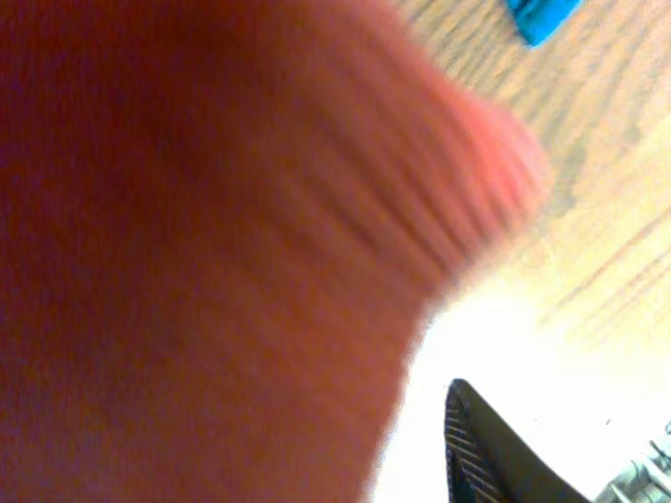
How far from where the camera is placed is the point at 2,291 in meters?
0.10

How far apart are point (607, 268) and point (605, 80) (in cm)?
8.7

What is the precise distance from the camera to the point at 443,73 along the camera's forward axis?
0.12 meters

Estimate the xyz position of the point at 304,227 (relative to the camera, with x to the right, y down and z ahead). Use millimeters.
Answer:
(-8, -6, 120)

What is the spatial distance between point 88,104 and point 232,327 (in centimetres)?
6.3

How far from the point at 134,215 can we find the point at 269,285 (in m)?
0.04

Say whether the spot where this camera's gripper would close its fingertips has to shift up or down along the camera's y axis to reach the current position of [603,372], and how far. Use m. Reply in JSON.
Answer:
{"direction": "down", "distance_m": 0.031}

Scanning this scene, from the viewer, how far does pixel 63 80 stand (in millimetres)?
87

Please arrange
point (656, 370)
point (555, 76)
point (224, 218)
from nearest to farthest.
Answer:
point (224, 218), point (555, 76), point (656, 370)

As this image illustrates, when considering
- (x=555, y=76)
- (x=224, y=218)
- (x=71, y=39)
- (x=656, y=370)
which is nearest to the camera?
(x=71, y=39)

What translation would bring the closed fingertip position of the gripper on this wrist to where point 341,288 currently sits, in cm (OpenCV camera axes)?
(-0.5, -2.4, 3.9)

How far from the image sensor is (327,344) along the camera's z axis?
0.463 feet

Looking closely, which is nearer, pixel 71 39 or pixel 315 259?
pixel 71 39

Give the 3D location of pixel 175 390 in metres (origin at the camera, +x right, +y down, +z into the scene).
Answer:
(-0.043, 0.037, 0.125)

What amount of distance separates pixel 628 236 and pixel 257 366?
0.16 m

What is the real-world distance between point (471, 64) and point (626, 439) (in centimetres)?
29.8

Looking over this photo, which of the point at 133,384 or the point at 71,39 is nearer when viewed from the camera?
the point at 71,39

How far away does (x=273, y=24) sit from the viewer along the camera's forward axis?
0.314 ft

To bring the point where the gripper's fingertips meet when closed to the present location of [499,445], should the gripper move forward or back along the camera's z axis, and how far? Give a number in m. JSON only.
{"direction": "back", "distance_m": 0.030}

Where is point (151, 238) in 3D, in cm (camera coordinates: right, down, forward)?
(-4.1, -0.3, 10.5)

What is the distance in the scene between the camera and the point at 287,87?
102 millimetres

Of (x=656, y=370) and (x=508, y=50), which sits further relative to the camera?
(x=656, y=370)

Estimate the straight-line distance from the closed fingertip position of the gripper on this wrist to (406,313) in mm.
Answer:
59

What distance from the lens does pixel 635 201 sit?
0.582ft

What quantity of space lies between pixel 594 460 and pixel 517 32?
28.4 centimetres

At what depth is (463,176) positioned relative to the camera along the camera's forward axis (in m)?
0.14

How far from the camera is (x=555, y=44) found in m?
0.13
